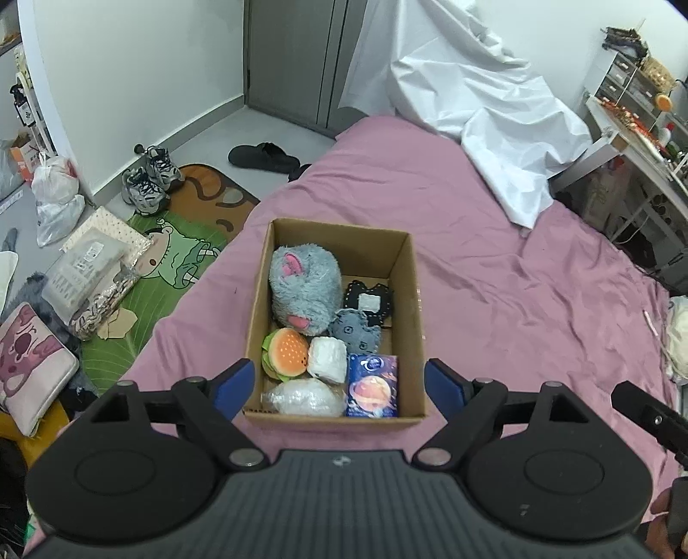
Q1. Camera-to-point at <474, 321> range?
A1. about 39 centimeters

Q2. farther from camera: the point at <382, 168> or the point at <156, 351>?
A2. the point at <382, 168>

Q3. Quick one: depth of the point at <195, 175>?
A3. about 111 centimeters

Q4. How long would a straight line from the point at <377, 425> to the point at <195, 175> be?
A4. about 118 centimeters

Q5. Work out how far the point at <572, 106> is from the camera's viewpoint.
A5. about 71 centimeters

